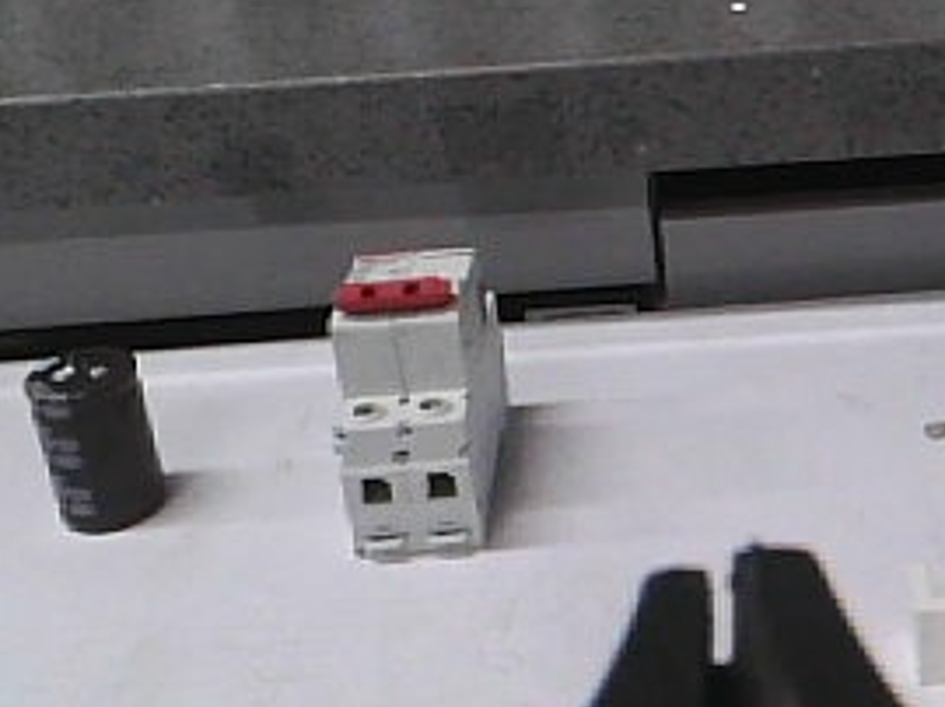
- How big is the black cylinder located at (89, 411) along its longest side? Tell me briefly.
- Best guess, 5.4 cm.
